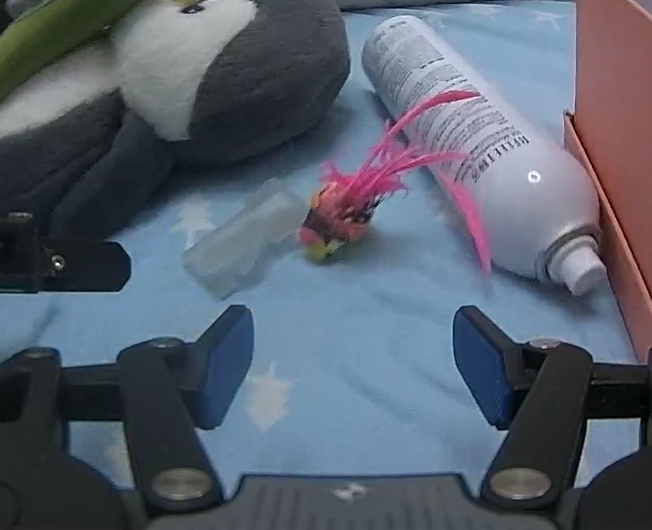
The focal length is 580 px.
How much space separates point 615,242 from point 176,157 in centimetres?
23.9

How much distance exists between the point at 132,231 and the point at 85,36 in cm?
11.7

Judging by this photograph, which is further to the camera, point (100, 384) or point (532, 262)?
point (532, 262)

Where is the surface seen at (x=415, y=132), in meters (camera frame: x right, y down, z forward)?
(0.048, -0.071, 0.302)

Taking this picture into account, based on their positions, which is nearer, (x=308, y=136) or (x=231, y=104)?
(x=231, y=104)

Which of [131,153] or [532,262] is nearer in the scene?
[532,262]

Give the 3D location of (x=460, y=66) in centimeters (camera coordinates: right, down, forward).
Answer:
(7.4, -10.8, 29.8)

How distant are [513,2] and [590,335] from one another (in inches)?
15.02

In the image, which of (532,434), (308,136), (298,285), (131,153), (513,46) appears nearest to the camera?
(532,434)

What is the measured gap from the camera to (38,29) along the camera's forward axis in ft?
0.915

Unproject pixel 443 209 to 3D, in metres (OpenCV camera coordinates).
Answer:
(0.060, -0.028, 0.292)

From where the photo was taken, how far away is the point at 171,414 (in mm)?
76

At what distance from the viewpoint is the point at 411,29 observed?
0.343 meters

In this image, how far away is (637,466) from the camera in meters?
0.057

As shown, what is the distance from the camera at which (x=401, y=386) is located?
22.1 centimetres

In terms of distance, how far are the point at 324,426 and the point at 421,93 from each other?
0.184 meters

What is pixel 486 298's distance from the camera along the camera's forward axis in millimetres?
242

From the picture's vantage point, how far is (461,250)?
0.268 meters

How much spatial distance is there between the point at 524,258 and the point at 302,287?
10.2 cm

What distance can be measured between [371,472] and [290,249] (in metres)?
0.131

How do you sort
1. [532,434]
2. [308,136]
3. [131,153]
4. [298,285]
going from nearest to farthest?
[532,434]
[298,285]
[131,153]
[308,136]

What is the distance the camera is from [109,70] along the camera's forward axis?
30.6 centimetres

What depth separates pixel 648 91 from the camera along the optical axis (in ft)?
0.558
